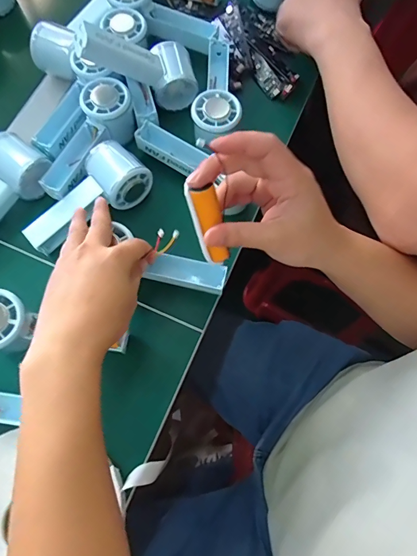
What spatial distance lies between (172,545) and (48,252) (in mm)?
415

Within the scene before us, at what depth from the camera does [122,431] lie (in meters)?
0.37

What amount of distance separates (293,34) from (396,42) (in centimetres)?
29.2

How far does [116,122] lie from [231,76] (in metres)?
0.17

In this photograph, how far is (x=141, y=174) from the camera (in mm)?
406

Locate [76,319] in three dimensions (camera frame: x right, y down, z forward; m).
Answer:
(-0.101, 0.032, 0.280)

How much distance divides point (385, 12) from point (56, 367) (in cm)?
68.3

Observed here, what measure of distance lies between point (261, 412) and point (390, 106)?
429 millimetres

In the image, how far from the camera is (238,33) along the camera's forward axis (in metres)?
0.49

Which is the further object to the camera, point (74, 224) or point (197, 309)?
point (197, 309)

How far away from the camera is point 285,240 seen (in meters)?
0.31

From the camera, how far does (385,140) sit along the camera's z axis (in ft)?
1.13

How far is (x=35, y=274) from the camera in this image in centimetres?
41.9

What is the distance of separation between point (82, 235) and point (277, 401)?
37.7 centimetres

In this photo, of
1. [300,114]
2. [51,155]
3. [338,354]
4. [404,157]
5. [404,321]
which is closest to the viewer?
[404,157]

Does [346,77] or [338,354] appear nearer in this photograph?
[346,77]

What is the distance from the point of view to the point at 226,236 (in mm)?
298

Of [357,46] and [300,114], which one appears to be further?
[300,114]

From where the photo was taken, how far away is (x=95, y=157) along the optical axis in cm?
41.4

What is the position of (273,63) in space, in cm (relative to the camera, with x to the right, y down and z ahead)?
(8.8, -29.2, 49.5)

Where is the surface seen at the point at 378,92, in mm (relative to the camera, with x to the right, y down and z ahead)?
(168, -183, 360)

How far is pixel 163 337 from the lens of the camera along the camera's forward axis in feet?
1.31

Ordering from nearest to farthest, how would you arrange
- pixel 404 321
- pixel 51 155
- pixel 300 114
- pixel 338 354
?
pixel 404 321
pixel 51 155
pixel 300 114
pixel 338 354
